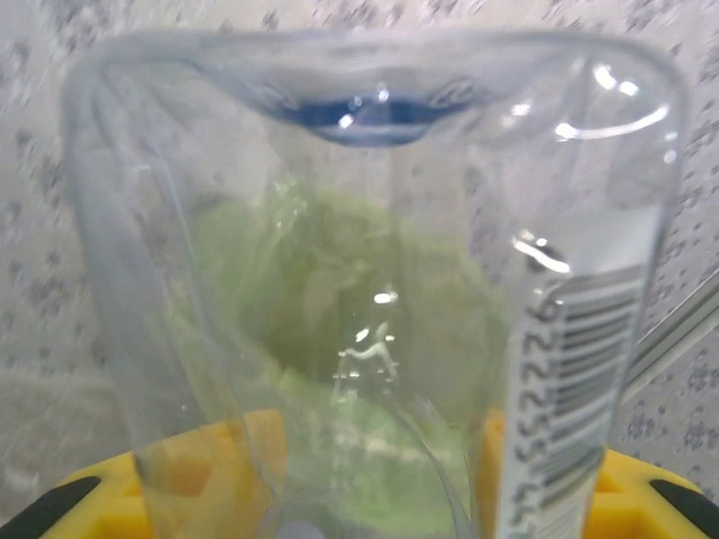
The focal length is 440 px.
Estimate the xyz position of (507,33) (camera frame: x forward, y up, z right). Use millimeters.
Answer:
(363, 197, 118)

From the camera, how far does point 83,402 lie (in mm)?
455

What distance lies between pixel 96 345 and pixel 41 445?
104 millimetres

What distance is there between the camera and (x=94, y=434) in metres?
0.44

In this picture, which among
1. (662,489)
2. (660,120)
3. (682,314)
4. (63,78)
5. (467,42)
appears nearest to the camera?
(662,489)

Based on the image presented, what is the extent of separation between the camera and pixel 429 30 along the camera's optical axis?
348mm

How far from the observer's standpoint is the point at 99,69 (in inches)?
12.00

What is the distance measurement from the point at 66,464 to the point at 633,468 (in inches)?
19.19

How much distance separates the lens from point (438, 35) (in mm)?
351

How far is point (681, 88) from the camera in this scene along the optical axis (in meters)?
0.43

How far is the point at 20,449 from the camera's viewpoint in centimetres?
39.7

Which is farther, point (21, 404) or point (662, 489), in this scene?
point (21, 404)

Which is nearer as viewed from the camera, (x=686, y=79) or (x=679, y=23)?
(x=679, y=23)

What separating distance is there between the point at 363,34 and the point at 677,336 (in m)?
0.67

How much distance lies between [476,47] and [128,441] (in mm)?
495

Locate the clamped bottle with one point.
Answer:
[371,282]

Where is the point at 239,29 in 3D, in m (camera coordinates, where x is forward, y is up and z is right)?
(0.317, 0.174, -0.091)

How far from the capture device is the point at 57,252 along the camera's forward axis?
393 millimetres
